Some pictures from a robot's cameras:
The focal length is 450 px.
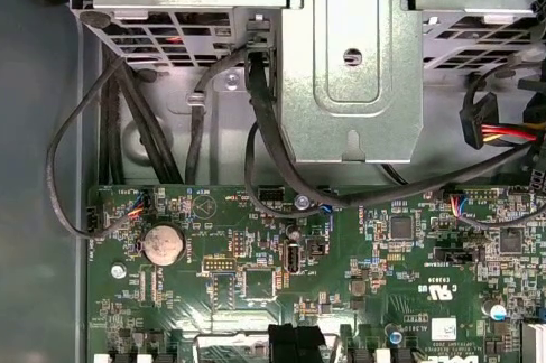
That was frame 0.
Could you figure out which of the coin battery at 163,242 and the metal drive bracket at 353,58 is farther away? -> The coin battery.
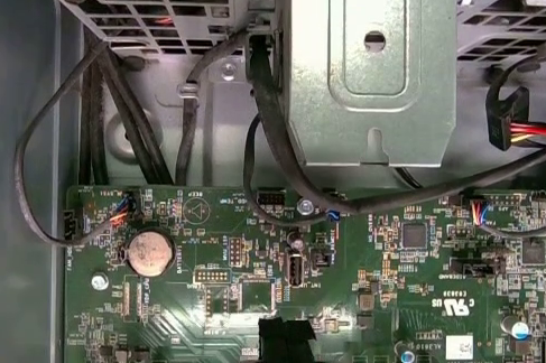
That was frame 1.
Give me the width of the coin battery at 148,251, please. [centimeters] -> About 2.2cm.
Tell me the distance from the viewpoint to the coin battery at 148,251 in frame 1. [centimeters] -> About 19.8cm.
